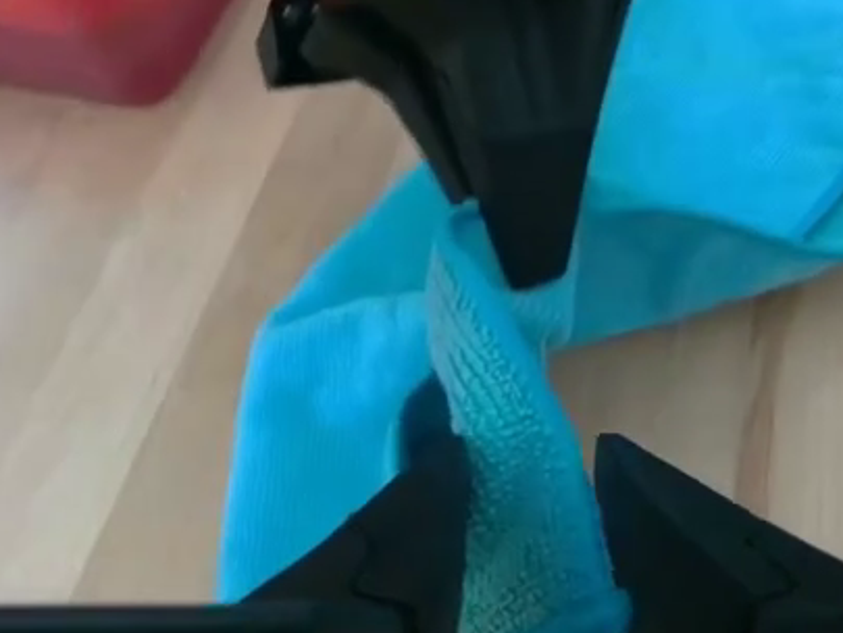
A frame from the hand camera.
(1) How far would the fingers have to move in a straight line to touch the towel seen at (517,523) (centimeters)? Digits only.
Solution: 0.9
